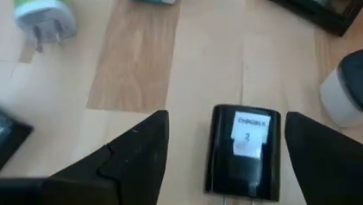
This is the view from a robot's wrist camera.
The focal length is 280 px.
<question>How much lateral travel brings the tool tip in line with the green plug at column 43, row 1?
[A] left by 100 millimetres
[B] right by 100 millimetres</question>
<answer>[A] left by 100 millimetres</answer>
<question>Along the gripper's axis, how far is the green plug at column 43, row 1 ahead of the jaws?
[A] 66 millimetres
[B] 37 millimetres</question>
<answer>[A] 66 millimetres</answer>
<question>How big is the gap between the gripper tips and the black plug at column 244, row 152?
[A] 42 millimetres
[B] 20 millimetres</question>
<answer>[B] 20 millimetres</answer>
